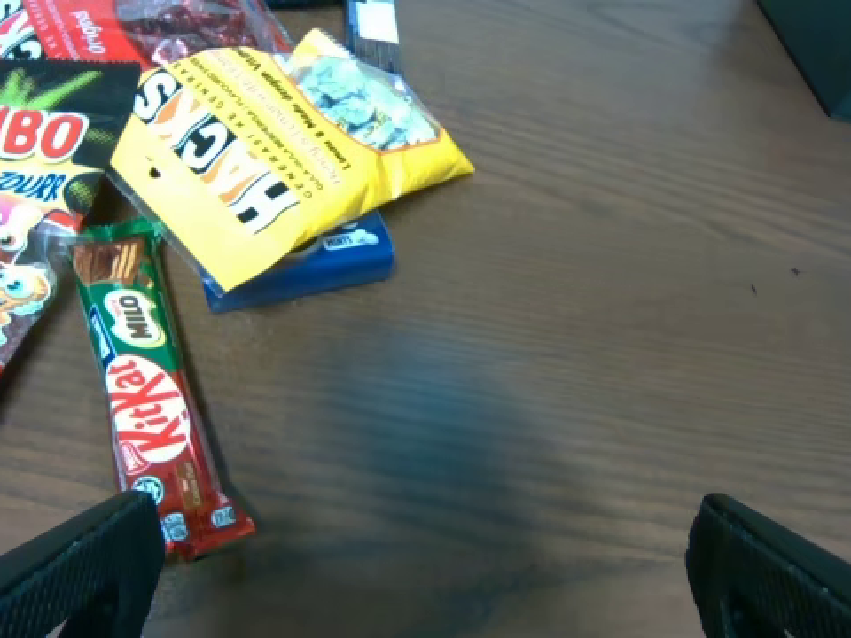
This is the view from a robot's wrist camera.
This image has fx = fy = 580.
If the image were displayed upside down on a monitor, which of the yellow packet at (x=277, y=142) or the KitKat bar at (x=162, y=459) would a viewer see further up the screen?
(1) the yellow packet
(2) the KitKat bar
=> 2
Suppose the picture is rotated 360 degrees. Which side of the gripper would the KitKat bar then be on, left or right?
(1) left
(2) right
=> 1
